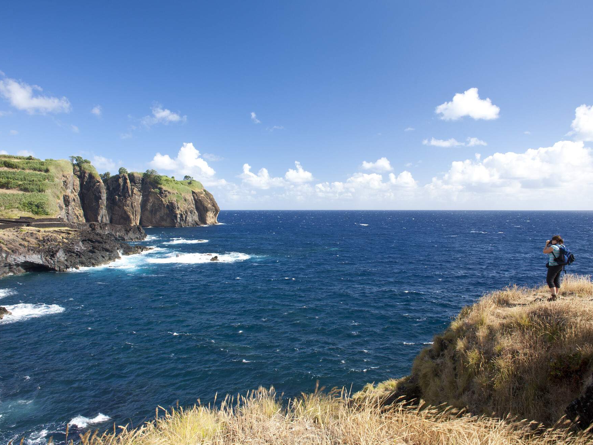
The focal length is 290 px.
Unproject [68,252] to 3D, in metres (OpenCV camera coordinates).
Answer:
(-37.25, 4.98, 47.97)

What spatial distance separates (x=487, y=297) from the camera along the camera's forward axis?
1268cm

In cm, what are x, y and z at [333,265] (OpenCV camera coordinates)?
(646, 765, 5071)

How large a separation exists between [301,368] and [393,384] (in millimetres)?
8044

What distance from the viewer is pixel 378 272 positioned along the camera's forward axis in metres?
45.2

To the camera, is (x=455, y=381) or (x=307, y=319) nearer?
(x=455, y=381)

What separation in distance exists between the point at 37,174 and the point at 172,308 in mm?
67527

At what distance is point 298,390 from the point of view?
17.4 m

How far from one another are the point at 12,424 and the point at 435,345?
21224 millimetres

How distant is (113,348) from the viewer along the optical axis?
22.5 meters

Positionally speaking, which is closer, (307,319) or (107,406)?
(107,406)

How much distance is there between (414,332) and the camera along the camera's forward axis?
80.2 ft

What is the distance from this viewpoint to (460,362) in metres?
9.79

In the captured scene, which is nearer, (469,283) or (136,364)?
(136,364)

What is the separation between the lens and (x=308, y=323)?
1056 inches

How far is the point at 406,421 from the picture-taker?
18.7ft

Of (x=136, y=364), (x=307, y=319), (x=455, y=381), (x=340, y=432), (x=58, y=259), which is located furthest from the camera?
(x=58, y=259)

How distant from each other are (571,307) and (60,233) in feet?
219

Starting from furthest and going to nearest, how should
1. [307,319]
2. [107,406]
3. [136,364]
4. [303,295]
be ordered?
[303,295] → [307,319] → [136,364] → [107,406]

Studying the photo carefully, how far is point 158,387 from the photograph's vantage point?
17.9m

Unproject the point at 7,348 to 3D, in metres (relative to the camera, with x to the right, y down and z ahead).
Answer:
(-21.88, 9.61, 22.30)

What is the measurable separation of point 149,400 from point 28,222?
54.0 m

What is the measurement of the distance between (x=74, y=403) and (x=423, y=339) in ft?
78.0
